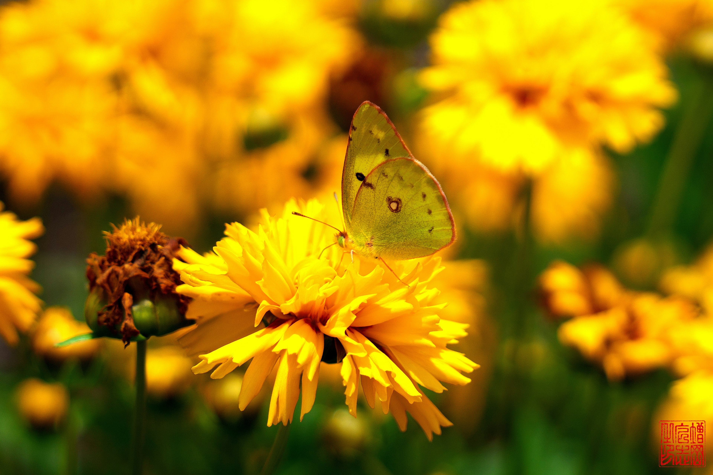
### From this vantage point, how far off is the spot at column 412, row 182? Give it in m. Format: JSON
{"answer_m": 0.178}

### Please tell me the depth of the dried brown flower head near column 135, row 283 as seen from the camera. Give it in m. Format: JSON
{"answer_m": 0.166}

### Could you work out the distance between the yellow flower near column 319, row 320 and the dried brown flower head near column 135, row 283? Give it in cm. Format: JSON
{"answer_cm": 3.1}

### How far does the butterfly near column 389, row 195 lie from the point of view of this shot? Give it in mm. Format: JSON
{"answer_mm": 181}

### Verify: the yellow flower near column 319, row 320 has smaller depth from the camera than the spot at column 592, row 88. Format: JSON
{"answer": true}

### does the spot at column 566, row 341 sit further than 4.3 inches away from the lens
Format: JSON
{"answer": true}

